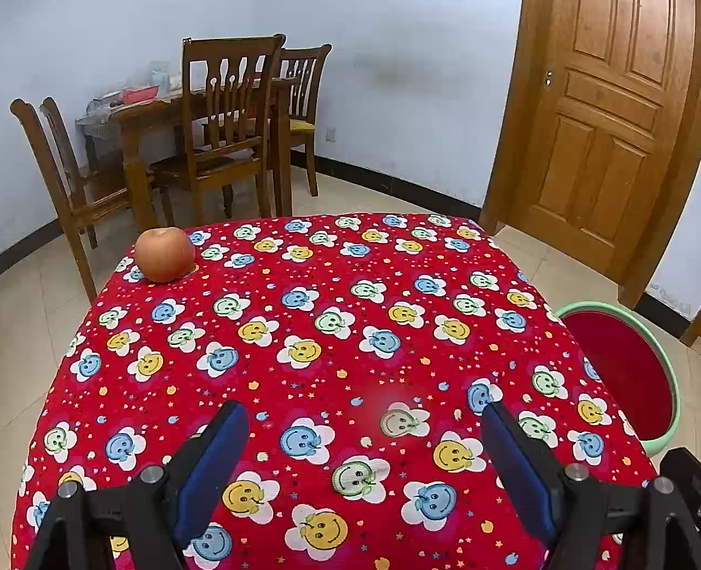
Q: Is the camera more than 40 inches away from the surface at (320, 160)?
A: yes
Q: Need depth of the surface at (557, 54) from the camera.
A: about 46.3 inches
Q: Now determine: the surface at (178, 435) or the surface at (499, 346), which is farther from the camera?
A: the surface at (499, 346)
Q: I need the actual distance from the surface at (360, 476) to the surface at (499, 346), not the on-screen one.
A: about 7.2 inches
